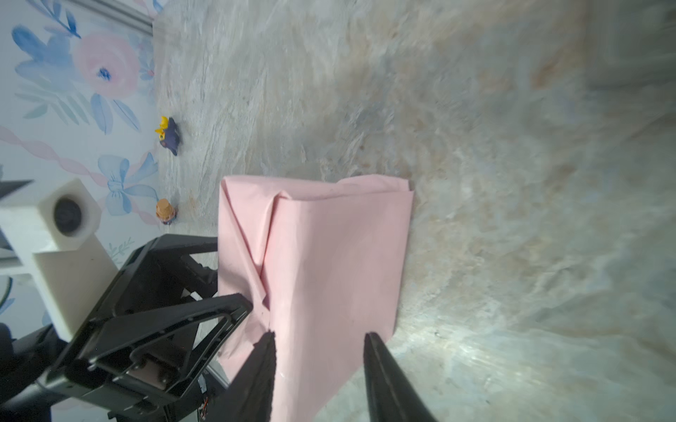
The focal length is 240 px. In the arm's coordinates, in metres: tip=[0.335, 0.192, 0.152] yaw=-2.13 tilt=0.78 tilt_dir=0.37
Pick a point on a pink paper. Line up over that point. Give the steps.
Pink paper: at (313, 239)
Where the gripper would land: (426, 270)
Offset right in the picture ≈ -0.022 m
Offset up in the picture ≈ 0.036 m
Picture right, in the arm's axes = (cos(yaw), sin(yaw)) = (cos(-2.13), sin(-2.13)) = (-0.531, -0.848)
Picture up, in the arm's axes = (-sin(yaw), cos(yaw)) = (0.848, -0.531)
Move = offset right × picture right + offset up × picture up = -0.022 × (-0.531, -0.848) + 0.036 × (0.848, -0.531) = (0.042, 0.000) m
Goal = tip + move = (0.335, 0.192) + (0.042, 0.000) = (0.377, 0.192) m
Distance to move = √(0.042² + 0.000²) = 0.042 m
Already lined up (within 0.02 m)? 0.042 ≥ 0.02, so no
